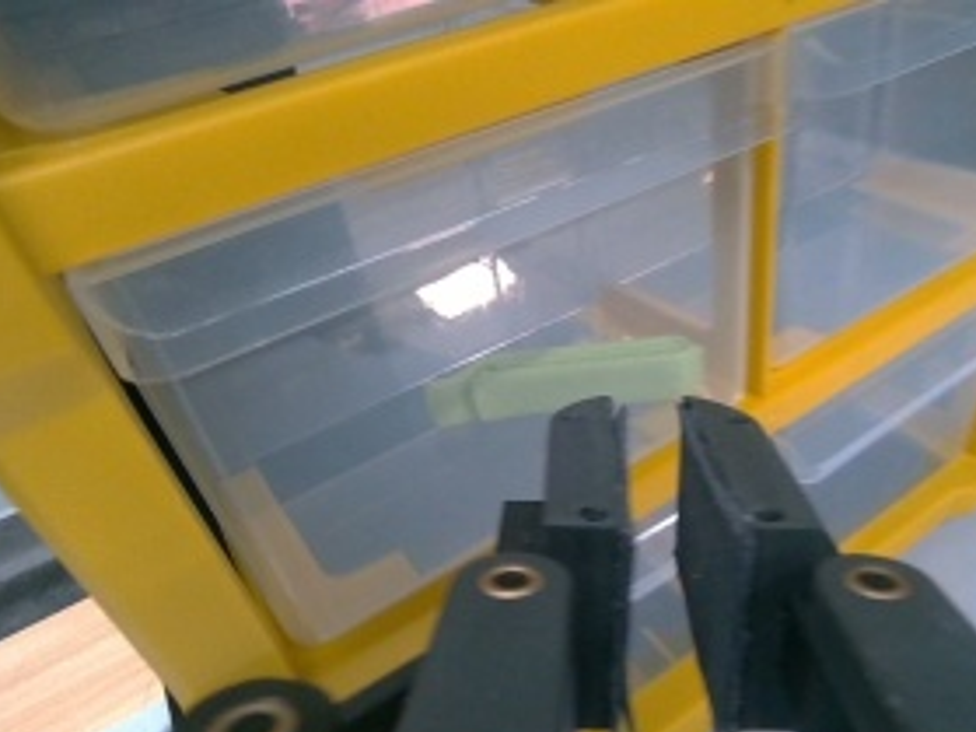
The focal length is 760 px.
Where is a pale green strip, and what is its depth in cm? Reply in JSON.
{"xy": [568, 380], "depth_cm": 13.1}
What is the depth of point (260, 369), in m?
0.111
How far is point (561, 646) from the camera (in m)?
0.065
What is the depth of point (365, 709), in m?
0.067
